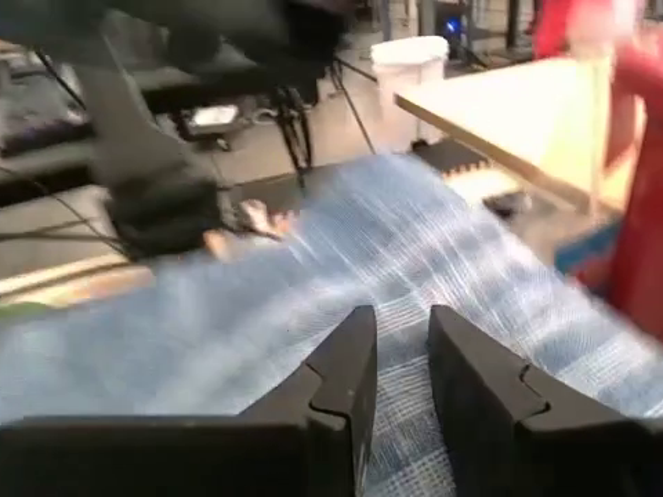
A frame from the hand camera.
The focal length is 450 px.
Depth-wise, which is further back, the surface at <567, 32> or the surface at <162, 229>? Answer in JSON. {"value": "surface at <162, 229>"}
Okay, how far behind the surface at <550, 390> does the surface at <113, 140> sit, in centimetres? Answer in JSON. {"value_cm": 28.9}
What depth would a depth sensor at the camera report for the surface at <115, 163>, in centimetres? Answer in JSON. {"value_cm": 33.9}
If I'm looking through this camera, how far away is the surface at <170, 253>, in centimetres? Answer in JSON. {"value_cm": 36.7}
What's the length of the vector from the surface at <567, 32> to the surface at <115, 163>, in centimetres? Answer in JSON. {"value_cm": 31.2}
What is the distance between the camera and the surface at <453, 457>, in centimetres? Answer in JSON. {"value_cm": 8.1}
